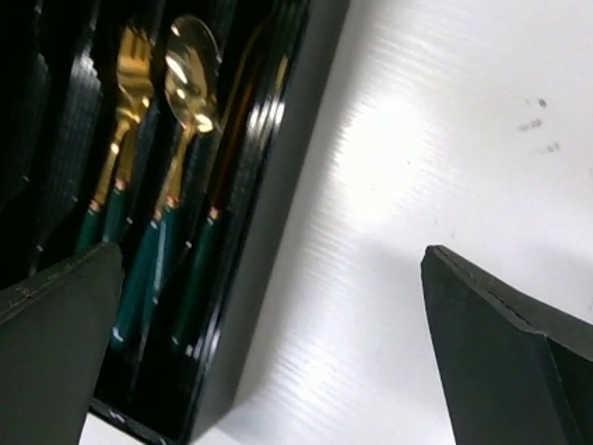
<question>Is the spoon near (190,80) more in the foreground than pixel (34,168)?</question>
<answer>yes</answer>
<question>Is pixel (354,63) more in the foreground than pixel (39,93)?</question>
<answer>yes</answer>
<question>Is pixel (189,185) more in the foreground than pixel (480,170)?</question>
<answer>no</answer>
<question>Find the depth of the fork near (127,65). In inches, please.</question>
<answer>I'd say 12.0 inches.</answer>
<question>Compute the depth of pixel (444,198) in camera coordinates. In inches, please.</question>
<answer>Around 10.9 inches.</answer>
<question>Next, the distance between the fork near (127,65) and the spoon near (190,80). In inches, please.</question>
<answer>I'd say 1.9 inches.</answer>
